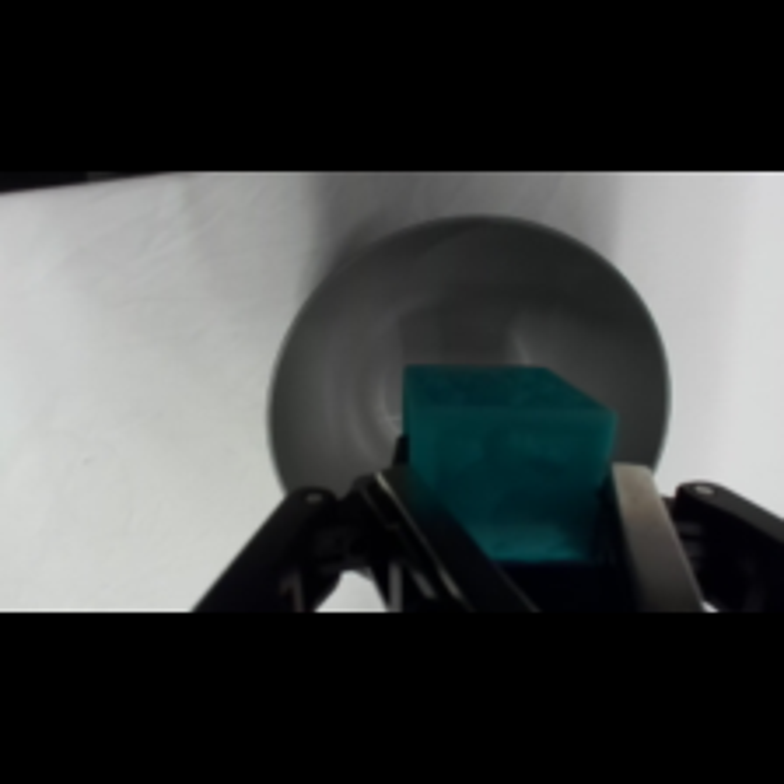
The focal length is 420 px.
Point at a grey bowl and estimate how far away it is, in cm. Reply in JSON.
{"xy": [467, 288], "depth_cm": 22.5}
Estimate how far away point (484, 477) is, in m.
0.113
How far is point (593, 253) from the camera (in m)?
0.165
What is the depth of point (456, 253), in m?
0.204
